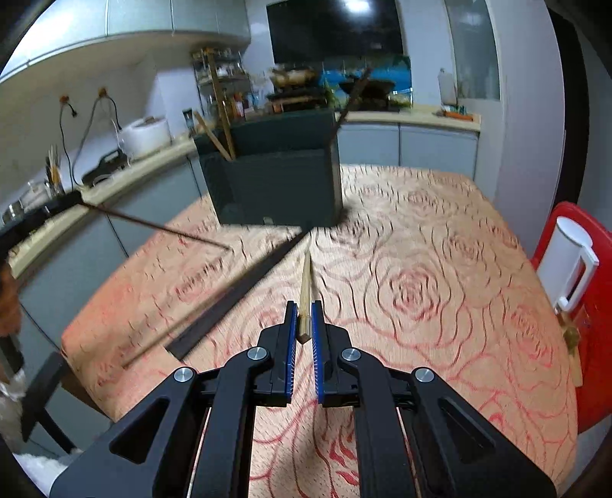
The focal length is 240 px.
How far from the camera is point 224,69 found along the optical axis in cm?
115.6

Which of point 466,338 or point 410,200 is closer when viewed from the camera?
point 466,338

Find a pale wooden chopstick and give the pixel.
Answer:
(305, 291)

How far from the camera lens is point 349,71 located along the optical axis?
3.947 ft

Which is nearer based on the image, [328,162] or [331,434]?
[331,434]

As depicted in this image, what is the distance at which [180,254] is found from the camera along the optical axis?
0.34m

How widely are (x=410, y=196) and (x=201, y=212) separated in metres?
0.42

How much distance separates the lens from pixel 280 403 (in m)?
0.06

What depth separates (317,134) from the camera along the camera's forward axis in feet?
0.98

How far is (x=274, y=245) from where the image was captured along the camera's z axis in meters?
0.32

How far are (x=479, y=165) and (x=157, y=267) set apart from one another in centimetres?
117.6

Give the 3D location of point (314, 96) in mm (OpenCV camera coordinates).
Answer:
(61, -869, 1118)

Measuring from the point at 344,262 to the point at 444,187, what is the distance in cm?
32.2

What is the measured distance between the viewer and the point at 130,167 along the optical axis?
782 mm

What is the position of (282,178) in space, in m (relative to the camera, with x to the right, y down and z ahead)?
(-0.029, -0.099, 0.309)

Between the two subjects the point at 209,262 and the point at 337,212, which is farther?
the point at 337,212

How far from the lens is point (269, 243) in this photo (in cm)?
33.2

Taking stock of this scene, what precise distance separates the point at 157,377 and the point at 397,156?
1.14m
